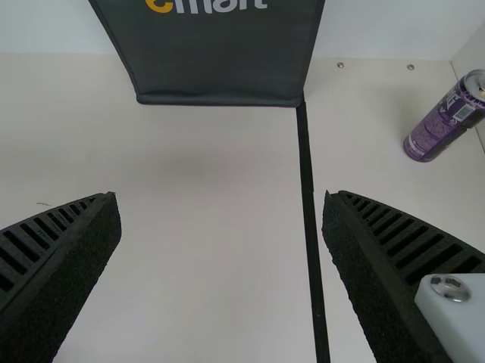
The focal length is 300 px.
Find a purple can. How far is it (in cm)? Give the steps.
Location: (442, 125)
Edges: (436, 104), (465, 131)
Span in the image = sqrt((465 - 436)^2 + (131 - 104)^2) = 40 px
Real span: about 5.3 cm
Depth = focal length * real span / span in the image = 300 * 5.3 / 40 = 39.8 cm
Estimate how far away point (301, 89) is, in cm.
51.4
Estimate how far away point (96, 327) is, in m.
0.38
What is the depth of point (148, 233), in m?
0.44
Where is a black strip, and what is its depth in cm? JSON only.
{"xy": [307, 181], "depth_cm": 47.9}
